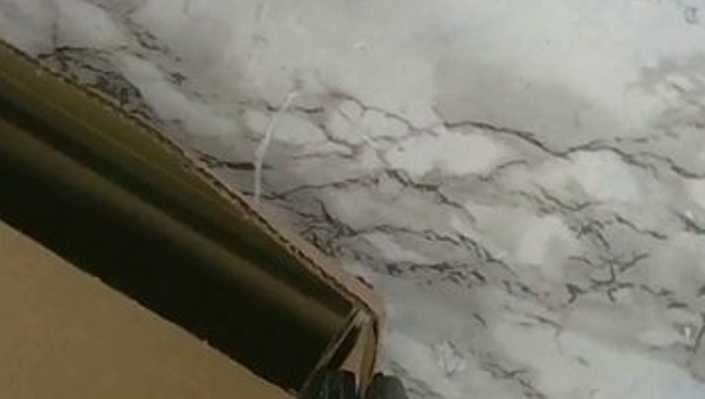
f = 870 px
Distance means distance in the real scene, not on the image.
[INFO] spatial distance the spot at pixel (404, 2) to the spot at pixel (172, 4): 2.7 inches
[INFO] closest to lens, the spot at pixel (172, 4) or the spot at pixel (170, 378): The spot at pixel (170, 378)
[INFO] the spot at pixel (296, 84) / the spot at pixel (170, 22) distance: 1.6 inches
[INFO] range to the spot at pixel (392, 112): 10.3 inches
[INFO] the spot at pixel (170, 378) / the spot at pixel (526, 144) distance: 5.4 inches
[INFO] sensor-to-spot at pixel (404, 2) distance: 10.2 inches
